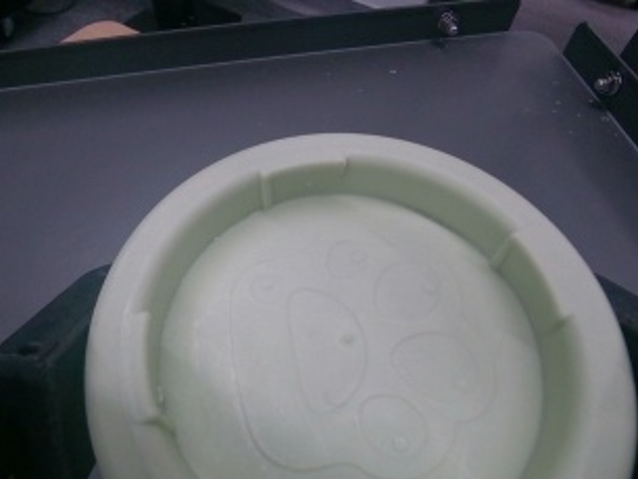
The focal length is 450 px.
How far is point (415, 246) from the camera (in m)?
0.08
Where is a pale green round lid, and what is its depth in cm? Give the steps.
Position in the image: (357, 346)
Edge pixels: (94, 316), (614, 316)
Span in pixels = 614 - 94 = 520 px
True span ≈ 7.5 cm
Depth = focal length · true span / span in pixels = 450 · 7.5 / 520 = 6.5 cm
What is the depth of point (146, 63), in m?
0.22
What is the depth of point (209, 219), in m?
0.08
